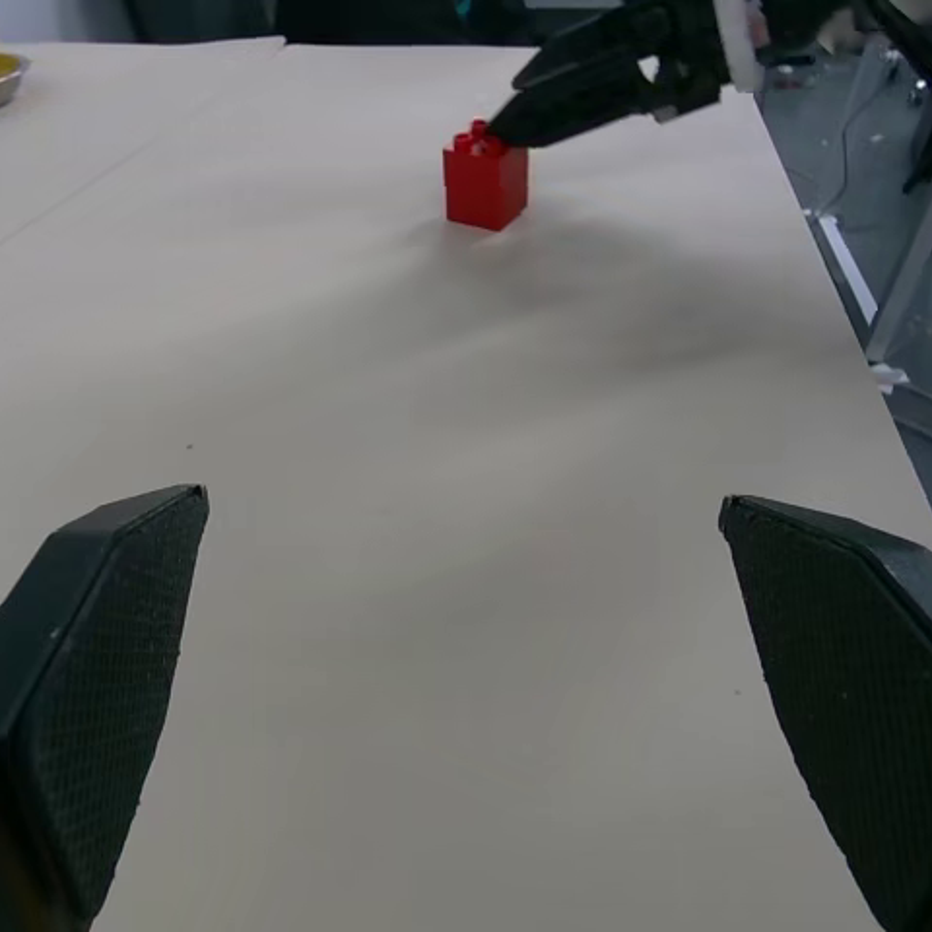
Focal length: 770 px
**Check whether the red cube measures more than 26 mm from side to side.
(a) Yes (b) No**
(a) Yes

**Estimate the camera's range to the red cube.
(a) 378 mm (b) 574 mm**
(a) 378 mm

